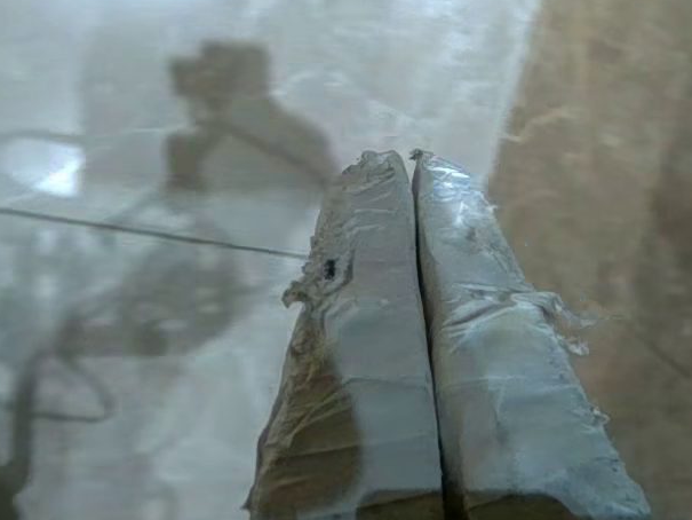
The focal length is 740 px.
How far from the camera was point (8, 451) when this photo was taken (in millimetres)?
641

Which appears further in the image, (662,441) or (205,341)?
(205,341)

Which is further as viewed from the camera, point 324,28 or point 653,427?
point 324,28

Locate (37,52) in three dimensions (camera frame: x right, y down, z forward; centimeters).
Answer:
(-22.6, -15.2, 53.3)

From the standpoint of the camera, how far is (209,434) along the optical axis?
675 millimetres

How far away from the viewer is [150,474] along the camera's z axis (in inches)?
26.66

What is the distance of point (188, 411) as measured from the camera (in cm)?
66.2

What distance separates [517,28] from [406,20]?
95mm

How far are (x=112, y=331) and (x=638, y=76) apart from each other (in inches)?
17.52

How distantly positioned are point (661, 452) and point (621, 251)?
12.1 cm

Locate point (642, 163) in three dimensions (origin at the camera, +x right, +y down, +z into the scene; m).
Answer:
(0.174, -0.057, 0.436)

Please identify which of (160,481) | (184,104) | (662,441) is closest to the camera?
(662,441)

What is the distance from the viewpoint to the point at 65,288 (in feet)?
1.96

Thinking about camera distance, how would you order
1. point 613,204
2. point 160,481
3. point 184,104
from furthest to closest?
point 160,481 > point 184,104 > point 613,204

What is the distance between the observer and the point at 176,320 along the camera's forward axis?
2.063 ft

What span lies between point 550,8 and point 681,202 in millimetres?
228

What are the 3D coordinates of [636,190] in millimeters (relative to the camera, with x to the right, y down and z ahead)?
(171, -41, 437)

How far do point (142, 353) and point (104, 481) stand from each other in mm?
132

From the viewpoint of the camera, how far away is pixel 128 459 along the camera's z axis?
2.189ft

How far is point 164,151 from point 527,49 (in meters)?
0.30

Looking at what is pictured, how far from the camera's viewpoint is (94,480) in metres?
0.67

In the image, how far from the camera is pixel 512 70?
0.61 meters

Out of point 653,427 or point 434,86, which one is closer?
point 653,427
